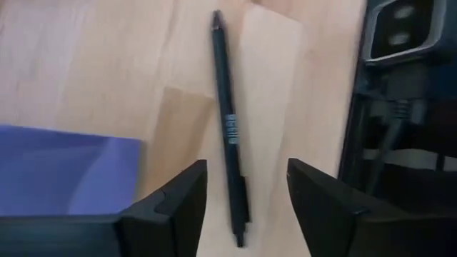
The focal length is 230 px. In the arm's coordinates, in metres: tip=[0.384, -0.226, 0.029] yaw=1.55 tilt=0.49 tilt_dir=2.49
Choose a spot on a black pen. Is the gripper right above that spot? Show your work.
Black pen: at (235, 179)
Spot straight below the gripper: (230, 163)
Error right in the image: about 0.003 m
Error up in the image: about -0.009 m
Image right, in the arm's axes = (cos(yaw), sin(yaw)) = (cos(1.55), sin(1.55)) = (0.021, 1.000)
Image up, in the arm's axes = (-sin(yaw), cos(yaw)) = (-1.000, 0.021)
Move = error right * image right + error up * image up = 0.003 * (0.021, 1.000) + (-0.009) * (-1.000, 0.021) = (0.009, 0.003) m
New position = tip + move = (0.384, -0.226) + (0.009, 0.003) = (0.393, -0.223) m
Length of the move = sqrt(0.009^2 + 0.003^2) = 0.009 m
Lined up (within 0.02 m)? 0.009 < 0.02, so yes
